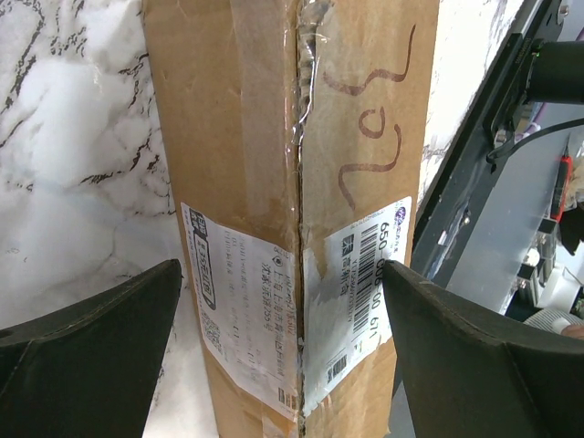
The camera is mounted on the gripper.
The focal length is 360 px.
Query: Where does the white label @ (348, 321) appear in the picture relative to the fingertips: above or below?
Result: below
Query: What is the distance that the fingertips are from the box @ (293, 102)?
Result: around 0.079 metres
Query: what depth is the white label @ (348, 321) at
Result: around 0.136 metres
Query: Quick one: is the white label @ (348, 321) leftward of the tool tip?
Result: no
